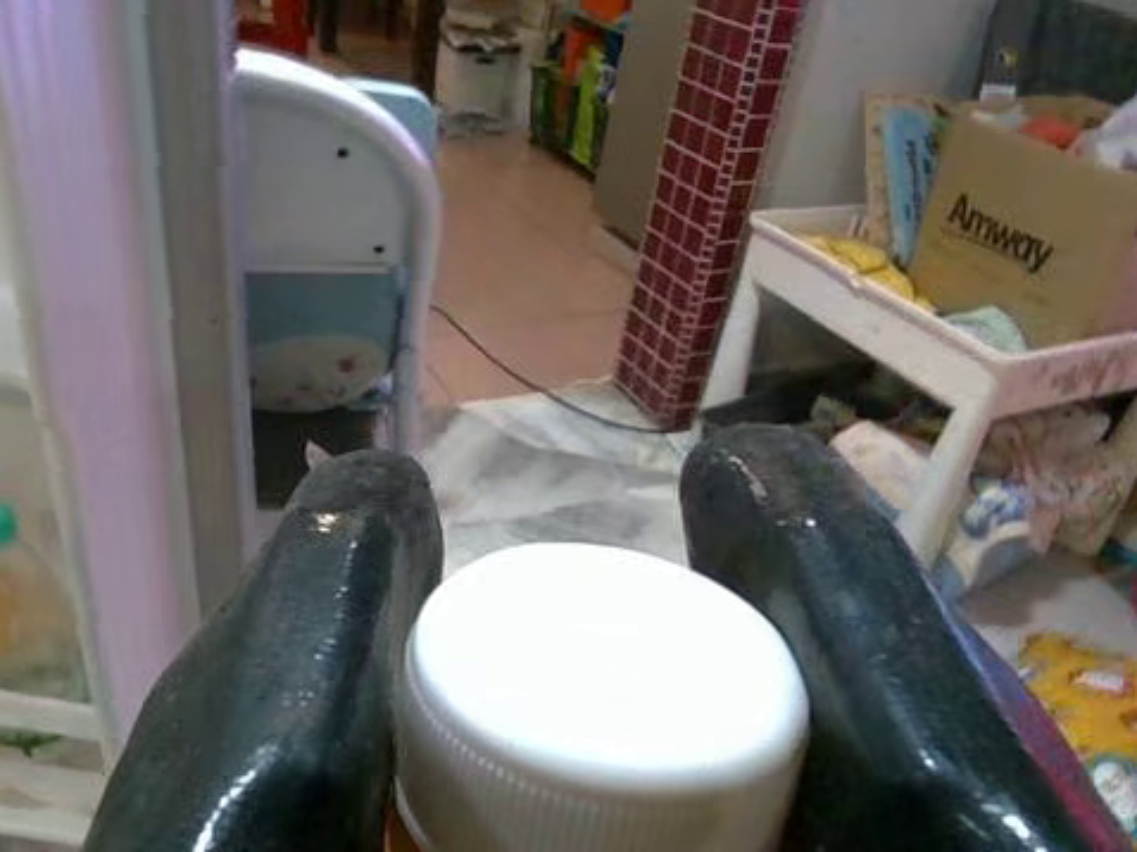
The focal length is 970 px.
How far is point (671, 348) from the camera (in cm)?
158.5
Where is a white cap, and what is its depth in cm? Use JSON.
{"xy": [600, 698], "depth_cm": 6.3}
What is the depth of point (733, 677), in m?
0.07
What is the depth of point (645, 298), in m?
1.63
